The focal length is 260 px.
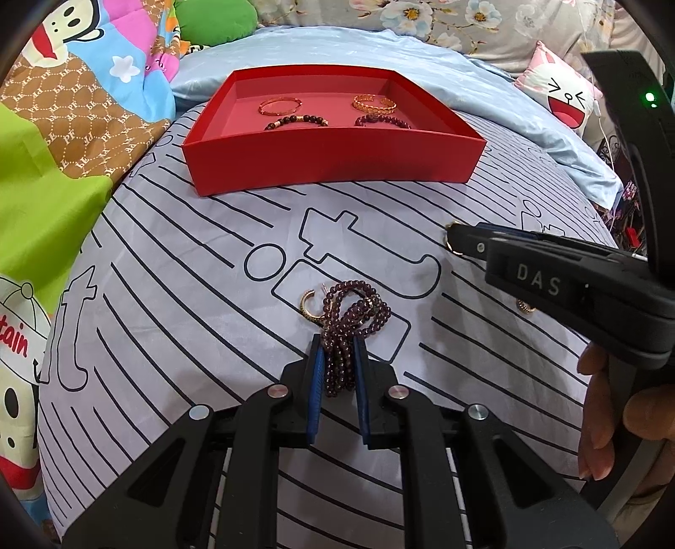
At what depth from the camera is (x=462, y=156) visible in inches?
7.31

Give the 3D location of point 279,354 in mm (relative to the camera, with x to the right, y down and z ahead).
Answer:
(-29, 40, 123)

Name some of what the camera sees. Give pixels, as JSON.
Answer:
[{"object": "gold hoop earring", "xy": [310, 304]}, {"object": "dark purple bead necklace", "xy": [354, 312]}]

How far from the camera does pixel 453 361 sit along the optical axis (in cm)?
12.7

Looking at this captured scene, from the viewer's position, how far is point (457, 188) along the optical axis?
208 mm

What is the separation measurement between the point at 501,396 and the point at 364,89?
0.41 meters

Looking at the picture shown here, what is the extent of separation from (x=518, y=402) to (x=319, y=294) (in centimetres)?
13.9

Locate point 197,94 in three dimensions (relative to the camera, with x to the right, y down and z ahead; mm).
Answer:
(-222, -284, 294)

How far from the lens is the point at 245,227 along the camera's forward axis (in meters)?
0.16

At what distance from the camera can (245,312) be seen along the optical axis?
0.13 m

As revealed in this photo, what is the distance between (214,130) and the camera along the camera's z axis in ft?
0.67

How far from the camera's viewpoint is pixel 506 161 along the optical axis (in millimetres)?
265

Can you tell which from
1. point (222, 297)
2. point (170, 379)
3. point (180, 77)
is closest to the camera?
point (170, 379)

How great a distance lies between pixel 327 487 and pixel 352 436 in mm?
29

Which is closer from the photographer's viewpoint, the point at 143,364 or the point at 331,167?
the point at 143,364

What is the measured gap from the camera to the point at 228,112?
253 mm

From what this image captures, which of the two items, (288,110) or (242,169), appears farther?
(288,110)

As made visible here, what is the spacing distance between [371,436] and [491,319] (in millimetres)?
119
